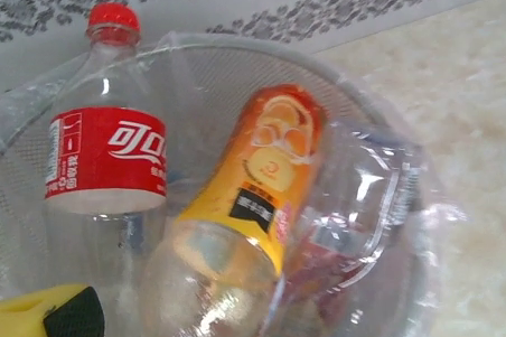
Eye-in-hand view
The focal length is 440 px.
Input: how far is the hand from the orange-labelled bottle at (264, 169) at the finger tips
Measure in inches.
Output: 6.1 in.
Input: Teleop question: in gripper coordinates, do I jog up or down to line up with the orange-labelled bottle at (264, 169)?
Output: Down.
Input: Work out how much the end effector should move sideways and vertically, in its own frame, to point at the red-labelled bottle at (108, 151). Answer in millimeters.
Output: 108 mm to the left and 28 mm down.
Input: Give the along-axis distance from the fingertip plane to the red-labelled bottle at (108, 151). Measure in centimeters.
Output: 13.1 cm.
